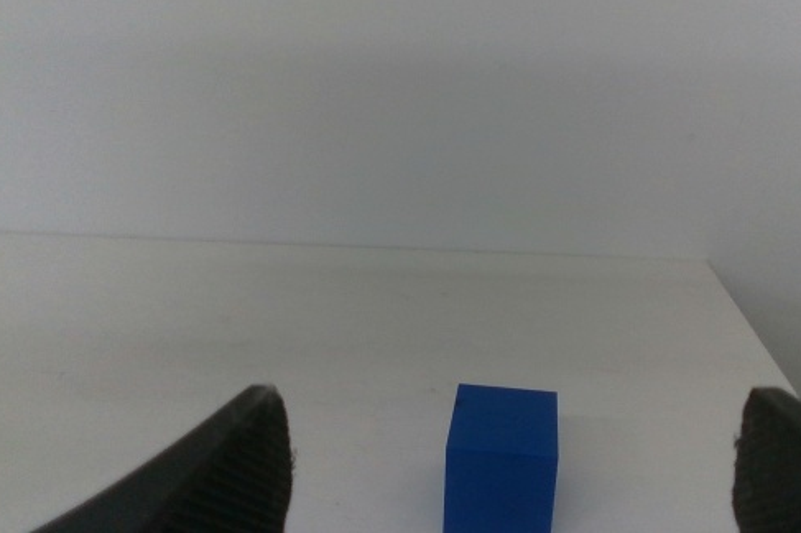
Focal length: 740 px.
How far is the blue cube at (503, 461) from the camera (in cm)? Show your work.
Physical size ≈ 4.8 cm
Edge pixels: (447, 457), (557, 465)
Size in pixels = √((557 − 447)² + (465 − 457)²) = 110 px
Distance from the camera = focal length × physical size ÷ size in pixels = 740 × 4.8 ÷ 110 = 32.3 cm
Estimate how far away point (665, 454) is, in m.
0.414
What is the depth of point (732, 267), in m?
0.671
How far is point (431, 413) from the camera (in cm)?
44.0
